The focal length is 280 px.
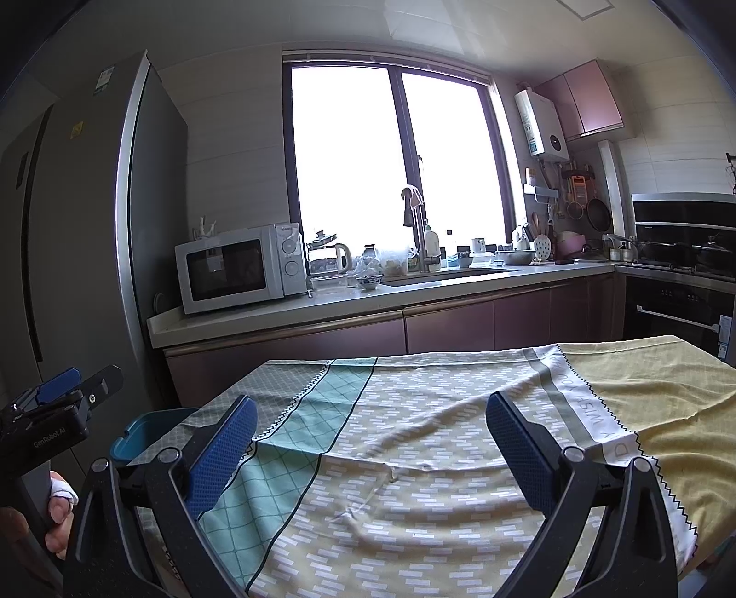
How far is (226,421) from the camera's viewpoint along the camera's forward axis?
0.081 m

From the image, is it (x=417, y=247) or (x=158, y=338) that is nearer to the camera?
(x=158, y=338)

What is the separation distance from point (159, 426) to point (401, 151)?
5.562 feet

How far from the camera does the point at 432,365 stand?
1.565 ft

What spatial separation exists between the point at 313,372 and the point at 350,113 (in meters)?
1.524

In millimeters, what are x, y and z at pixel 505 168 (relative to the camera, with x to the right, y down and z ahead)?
(962, -1069, 1629)

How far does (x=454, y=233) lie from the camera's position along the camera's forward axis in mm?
1436

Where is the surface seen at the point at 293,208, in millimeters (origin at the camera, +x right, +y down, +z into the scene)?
(-371, -543, 1277)

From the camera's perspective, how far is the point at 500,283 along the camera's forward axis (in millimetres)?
928

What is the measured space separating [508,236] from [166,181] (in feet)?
6.581

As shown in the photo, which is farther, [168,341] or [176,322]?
[176,322]

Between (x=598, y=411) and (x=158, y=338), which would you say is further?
(x=158, y=338)

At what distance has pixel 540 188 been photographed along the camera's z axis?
58.20 inches

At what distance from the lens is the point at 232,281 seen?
871mm

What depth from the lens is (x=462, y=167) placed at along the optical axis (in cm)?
157.7

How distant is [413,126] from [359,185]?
0.570 meters

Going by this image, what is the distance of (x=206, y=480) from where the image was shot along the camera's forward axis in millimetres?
62

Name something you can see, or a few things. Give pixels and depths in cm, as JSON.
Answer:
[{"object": "cloth", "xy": [414, 482], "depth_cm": 22.9}]
